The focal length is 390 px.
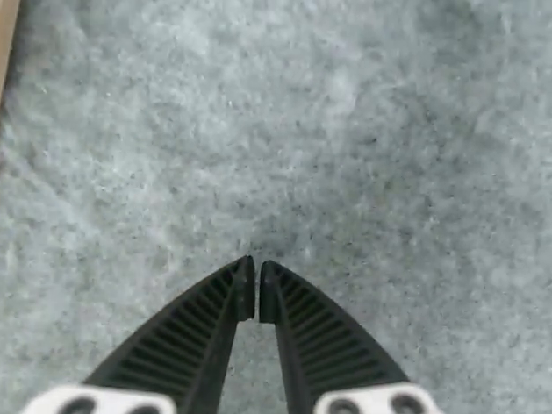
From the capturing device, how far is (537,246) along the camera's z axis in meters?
0.14

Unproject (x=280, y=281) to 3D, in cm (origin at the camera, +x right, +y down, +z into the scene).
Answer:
(0.1, 2.2, 11.5)

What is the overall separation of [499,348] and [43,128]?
174mm

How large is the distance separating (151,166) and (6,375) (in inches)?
3.32

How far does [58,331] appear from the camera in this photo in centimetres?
13.1

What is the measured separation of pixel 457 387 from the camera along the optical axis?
0.14 metres

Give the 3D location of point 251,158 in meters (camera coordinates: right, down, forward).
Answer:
(-0.008, -0.016, 0.131)

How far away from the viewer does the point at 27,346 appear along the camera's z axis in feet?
0.43

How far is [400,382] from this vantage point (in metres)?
0.08

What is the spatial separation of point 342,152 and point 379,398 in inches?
3.17

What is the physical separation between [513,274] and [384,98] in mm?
79

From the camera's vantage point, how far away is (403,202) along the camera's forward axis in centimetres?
13.6

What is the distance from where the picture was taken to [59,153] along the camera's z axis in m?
0.13

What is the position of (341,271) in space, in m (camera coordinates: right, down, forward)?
(0.023, 0.022, 0.136)

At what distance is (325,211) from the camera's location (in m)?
0.13

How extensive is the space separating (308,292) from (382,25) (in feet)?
0.29

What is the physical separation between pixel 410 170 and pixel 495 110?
0.119 ft

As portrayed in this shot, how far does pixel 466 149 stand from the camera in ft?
0.45
